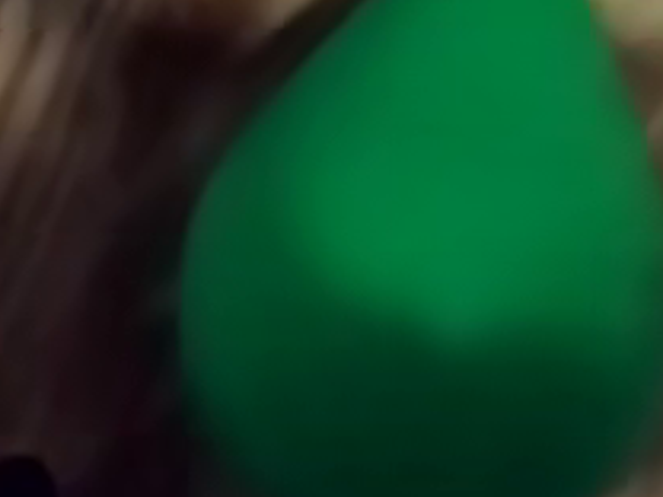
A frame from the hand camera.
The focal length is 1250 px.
Query: From where the camera is, is the point at (160,422) the more distant one compared to the point at (288,160)?
Result: yes
Query: Measure how far the point at (345,294) and the point at (342,374) are from each other. Use m.
Result: approx. 0.009 meters
Query: Depth estimate for the point at (342,374), please. Use m.
Result: approx. 0.139 meters
Query: If I'm looking through this camera, how far away is the point at (43,393)? Use m.
Result: approx. 0.195 meters
Query: How far away does the point at (502,52) sit from the point where this was shot? Use m.
Result: approx. 0.145 meters
